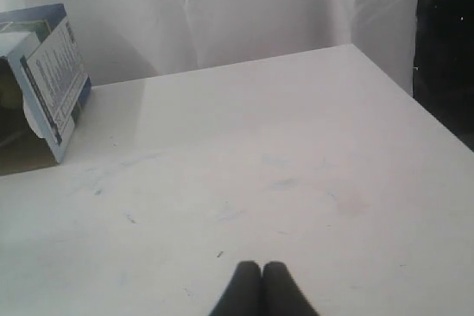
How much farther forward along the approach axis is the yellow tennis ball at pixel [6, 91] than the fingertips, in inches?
13.8 in ahead.
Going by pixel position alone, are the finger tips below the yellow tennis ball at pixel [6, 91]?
Yes.
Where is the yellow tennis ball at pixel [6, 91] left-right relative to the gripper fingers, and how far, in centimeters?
Just about 25.2 cm to the left.
